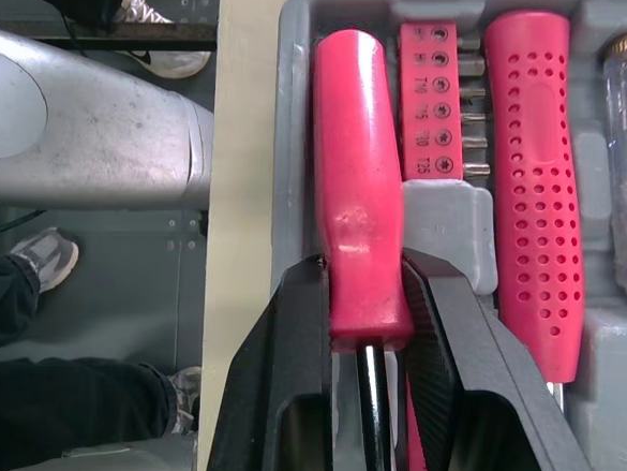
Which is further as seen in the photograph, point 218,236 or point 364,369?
point 218,236

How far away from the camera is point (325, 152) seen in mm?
100

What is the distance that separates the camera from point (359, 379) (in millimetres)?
85

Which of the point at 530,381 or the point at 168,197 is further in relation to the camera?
the point at 168,197

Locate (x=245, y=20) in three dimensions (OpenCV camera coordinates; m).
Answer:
(-0.022, -0.071, 0.137)

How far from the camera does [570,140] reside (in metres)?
0.12

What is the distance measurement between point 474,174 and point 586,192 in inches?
1.28

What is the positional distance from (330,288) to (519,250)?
56 mm

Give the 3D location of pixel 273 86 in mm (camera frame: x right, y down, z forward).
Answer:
(-13, -48, 133)

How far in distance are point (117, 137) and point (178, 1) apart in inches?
32.48

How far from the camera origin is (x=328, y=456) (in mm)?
59

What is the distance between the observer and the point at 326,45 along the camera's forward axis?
0.364 ft

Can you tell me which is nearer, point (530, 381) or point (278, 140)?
point (530, 381)

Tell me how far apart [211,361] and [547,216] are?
0.10 meters

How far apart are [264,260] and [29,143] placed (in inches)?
6.50

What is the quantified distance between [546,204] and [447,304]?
2.22 inches

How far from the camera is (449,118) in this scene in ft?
0.38

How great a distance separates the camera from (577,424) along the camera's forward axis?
10.8 cm

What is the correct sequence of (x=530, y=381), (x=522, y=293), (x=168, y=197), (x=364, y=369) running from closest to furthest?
1. (x=530, y=381)
2. (x=364, y=369)
3. (x=522, y=293)
4. (x=168, y=197)

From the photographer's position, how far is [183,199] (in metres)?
0.30

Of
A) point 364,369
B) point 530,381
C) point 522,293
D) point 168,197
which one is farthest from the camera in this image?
point 168,197

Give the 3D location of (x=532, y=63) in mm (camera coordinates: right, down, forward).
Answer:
(60, -47, 113)

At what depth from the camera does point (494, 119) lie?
4.68 inches
